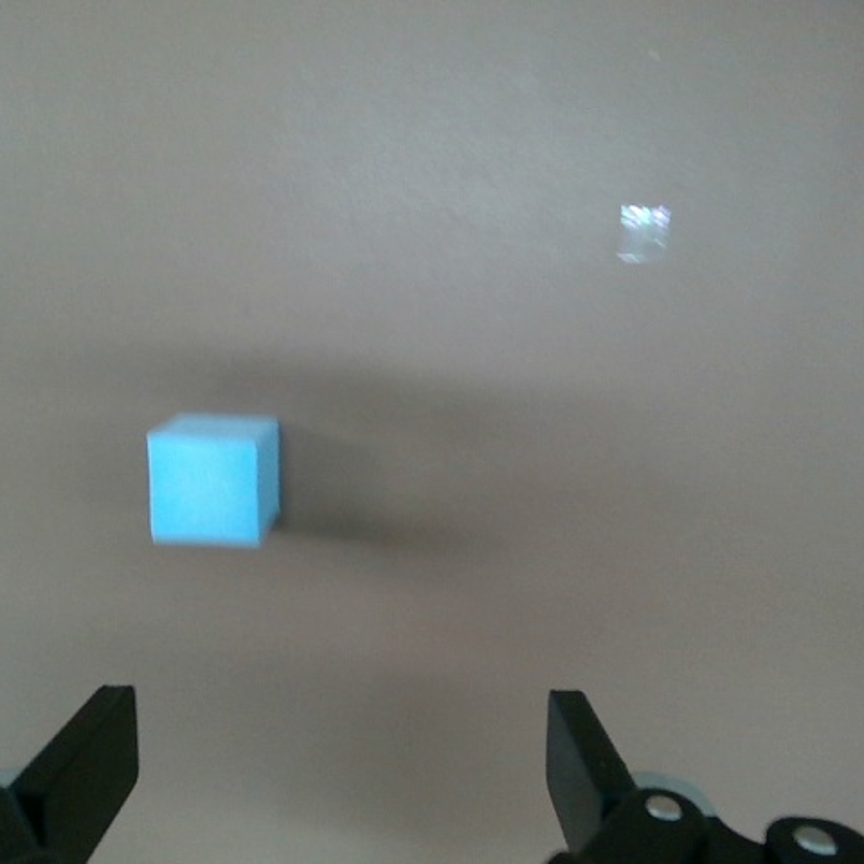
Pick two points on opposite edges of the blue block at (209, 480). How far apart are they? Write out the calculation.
Physical size ~ 7.4 cm
Endpoints: (150, 480), (278, 480)
Size in the image = 278 - 150 = 128 px
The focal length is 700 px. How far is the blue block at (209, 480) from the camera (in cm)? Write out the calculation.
Distance from the camera = focal length * physical size / size in the image = 700 * 7.4 / 128 = 40.5 cm
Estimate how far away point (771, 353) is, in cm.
40.6
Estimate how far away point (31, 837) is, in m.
0.105
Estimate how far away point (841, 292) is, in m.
0.394
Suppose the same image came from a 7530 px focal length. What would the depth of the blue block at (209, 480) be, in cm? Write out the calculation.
Distance from the camera = focal length * physical size / size in the image = 7530 * 7.4 / 128 = 435.3 cm
